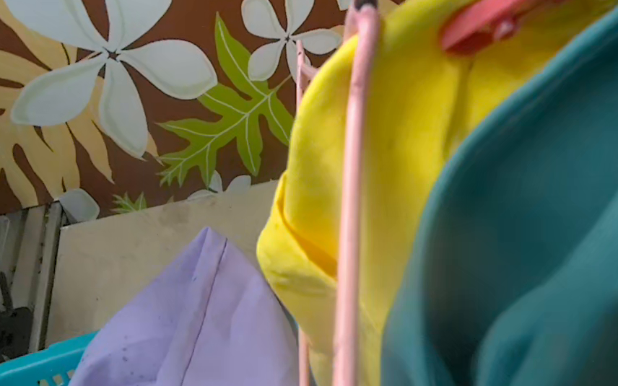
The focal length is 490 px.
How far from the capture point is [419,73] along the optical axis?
104 millimetres

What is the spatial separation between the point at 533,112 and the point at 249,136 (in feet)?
2.32

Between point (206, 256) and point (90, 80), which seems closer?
point (206, 256)

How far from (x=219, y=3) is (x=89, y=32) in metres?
0.16

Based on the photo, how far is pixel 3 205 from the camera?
2.319 feet

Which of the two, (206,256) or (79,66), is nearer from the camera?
(206,256)

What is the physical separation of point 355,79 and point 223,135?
0.68 meters

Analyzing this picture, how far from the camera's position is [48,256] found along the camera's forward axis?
63.8 centimetres

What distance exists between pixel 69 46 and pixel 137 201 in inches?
9.07

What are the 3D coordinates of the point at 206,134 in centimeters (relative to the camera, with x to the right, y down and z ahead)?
(-15.0, -7.9, 74.5)

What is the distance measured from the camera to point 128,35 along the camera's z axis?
645 millimetres

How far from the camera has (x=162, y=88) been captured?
69.1cm

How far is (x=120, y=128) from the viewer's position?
70.2 cm

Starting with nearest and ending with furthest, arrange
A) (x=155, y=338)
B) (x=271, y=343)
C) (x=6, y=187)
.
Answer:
(x=271, y=343) < (x=155, y=338) < (x=6, y=187)

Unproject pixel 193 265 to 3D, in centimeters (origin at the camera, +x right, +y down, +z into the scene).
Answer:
(-9.0, 5.5, 38.9)

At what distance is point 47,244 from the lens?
0.66 m

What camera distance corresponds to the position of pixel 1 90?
631 mm
